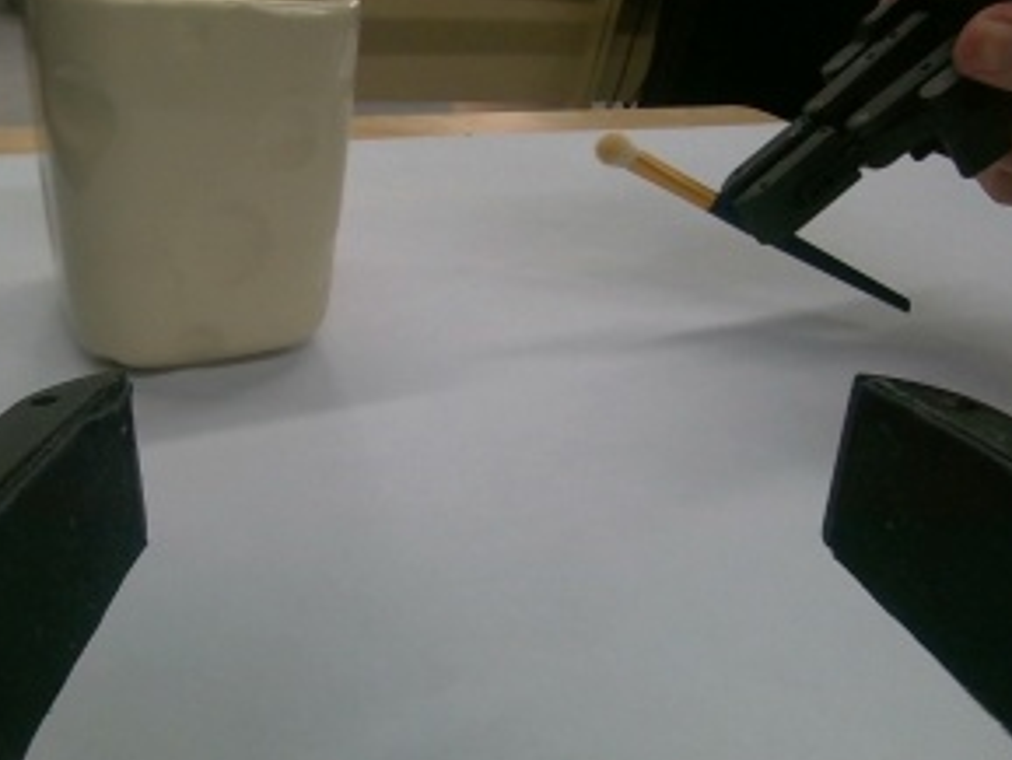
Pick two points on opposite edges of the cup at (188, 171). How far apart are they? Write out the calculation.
True size ~ 8.0 cm
Endpoints: (43, 171), (341, 171)
Size in pixels = 341 - 43 = 298 px
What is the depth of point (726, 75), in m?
1.425
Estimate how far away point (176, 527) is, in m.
0.192
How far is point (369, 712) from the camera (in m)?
0.159
